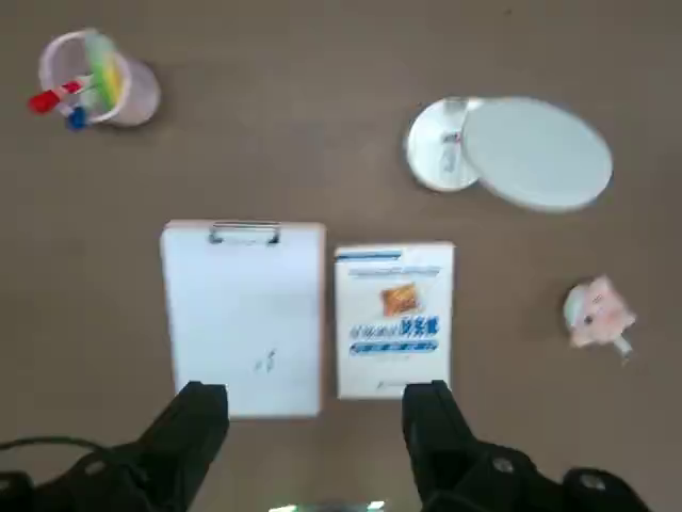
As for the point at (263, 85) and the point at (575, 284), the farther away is the point at (575, 284).
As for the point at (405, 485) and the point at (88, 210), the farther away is the point at (405, 485).
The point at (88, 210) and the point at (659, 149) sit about 82 cm from each other.
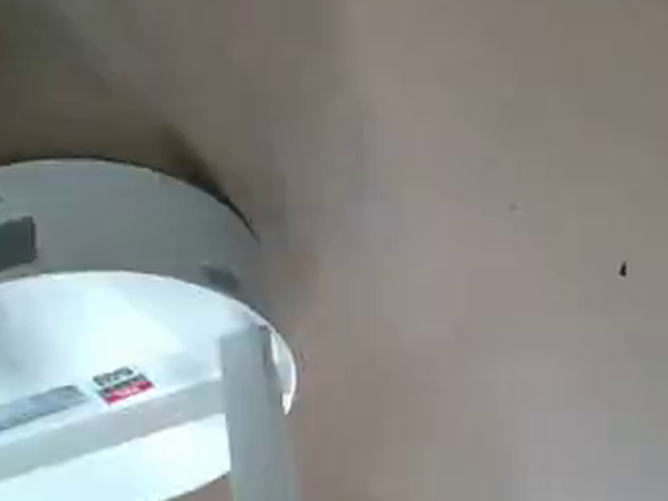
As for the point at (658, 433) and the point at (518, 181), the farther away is the point at (658, 433).
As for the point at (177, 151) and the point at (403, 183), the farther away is the point at (403, 183).
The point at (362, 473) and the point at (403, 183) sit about 18 cm from each other.
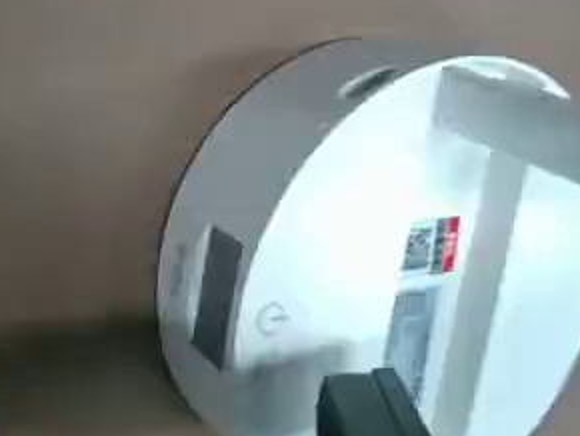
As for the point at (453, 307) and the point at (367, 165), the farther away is the point at (453, 307).
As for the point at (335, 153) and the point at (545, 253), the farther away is the point at (545, 253).
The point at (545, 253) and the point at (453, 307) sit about 3 cm from each other.
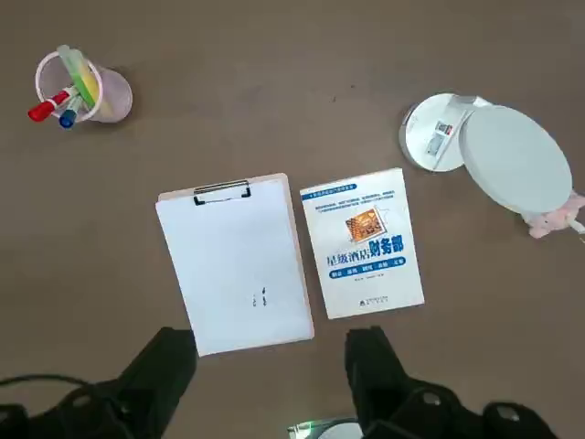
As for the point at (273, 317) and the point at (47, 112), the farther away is the point at (273, 317).
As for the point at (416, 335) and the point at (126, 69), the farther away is the point at (416, 335).
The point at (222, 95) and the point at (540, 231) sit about 55 cm from each other.
